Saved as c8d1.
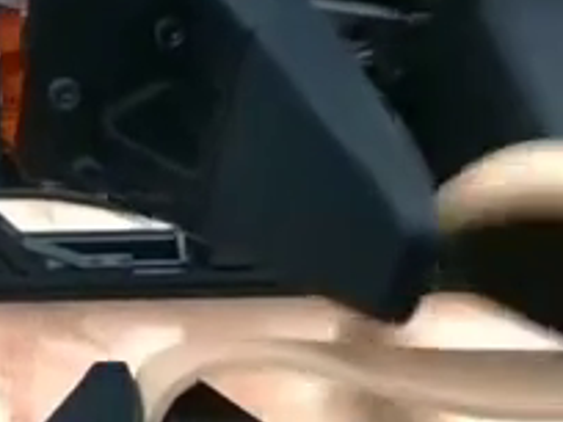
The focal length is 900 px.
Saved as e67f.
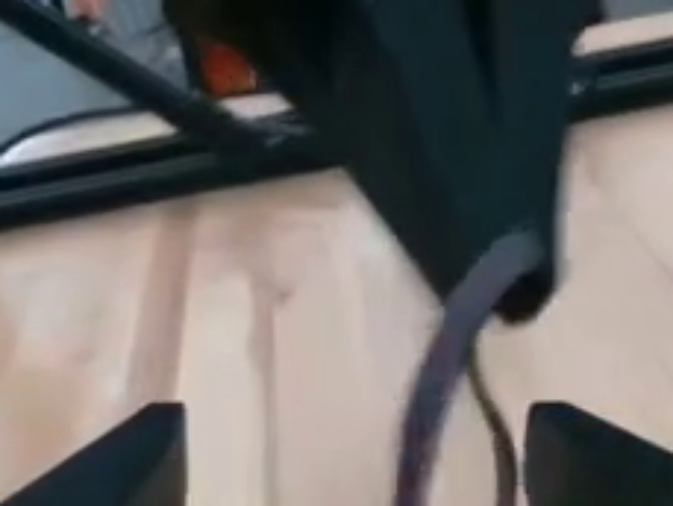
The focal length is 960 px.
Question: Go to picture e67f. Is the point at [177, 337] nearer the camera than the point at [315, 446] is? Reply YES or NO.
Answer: NO

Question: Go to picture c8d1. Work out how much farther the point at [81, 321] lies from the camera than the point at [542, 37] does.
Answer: 434 millimetres farther.

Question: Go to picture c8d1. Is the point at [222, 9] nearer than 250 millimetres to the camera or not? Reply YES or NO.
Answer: YES

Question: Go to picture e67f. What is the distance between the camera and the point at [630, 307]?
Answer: It's roughly 435 millimetres from the lens.

